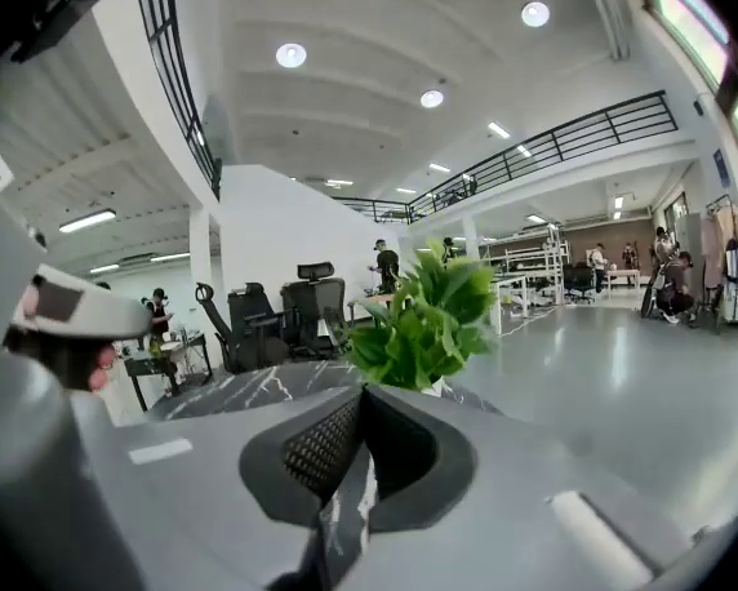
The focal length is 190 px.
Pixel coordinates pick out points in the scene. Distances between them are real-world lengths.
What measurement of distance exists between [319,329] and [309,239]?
2.475 meters

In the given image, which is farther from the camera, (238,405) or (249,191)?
(249,191)

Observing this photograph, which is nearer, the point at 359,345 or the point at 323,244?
the point at 359,345

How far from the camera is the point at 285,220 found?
11.407 feet

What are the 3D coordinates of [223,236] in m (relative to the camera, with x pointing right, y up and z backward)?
(-2.624, 1.051, -2.959)

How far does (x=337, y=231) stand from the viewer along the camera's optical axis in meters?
4.003

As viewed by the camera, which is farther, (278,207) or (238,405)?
(278,207)

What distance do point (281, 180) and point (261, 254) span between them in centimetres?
167.0

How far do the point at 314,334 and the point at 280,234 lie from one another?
249.0cm

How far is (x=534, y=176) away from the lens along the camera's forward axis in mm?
2913

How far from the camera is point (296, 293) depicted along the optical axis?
1742 mm

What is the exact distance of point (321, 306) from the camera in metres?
1.827

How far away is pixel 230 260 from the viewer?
3.002m

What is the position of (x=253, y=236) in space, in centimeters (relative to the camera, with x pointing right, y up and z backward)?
(-212.1, 107.2, -318.8)

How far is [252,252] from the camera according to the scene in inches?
124.89

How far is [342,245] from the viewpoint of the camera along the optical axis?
13.267ft

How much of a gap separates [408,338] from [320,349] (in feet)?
5.566

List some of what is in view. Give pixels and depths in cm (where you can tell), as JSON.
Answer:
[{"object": "potted plant", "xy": [428, 320]}, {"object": "bench", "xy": [252, 387], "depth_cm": 46.9}]
